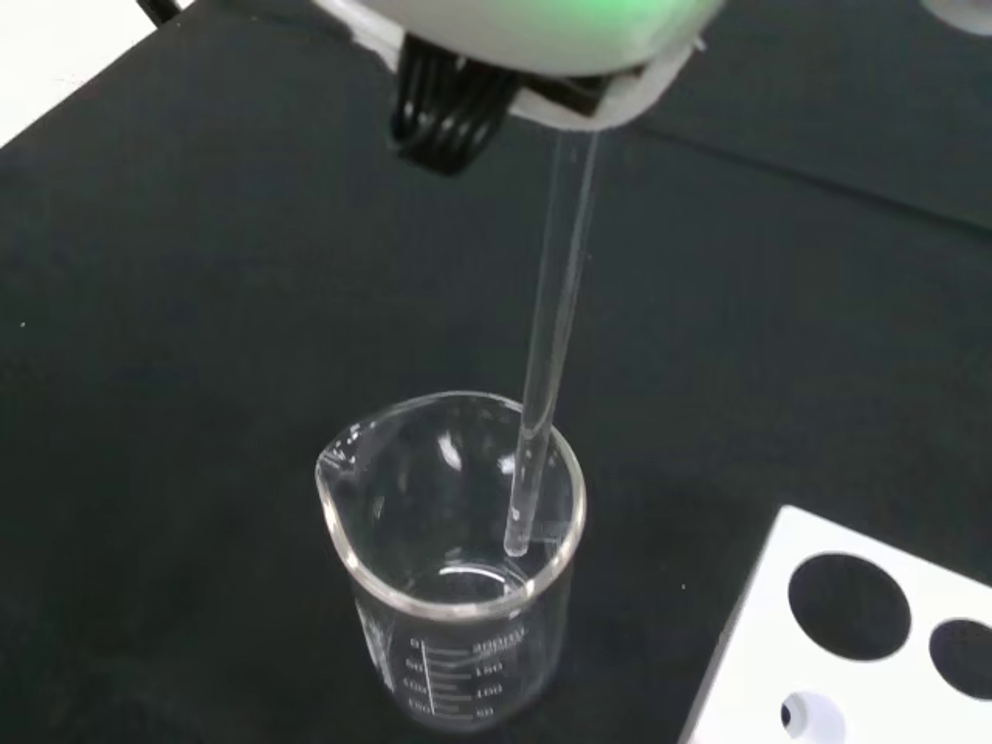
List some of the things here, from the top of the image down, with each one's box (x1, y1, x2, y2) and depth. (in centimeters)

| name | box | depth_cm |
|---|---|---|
| clear glass beaker | [316, 392, 586, 732] | 24.2 |
| white rack with holes | [680, 507, 992, 744] | 24.9 |

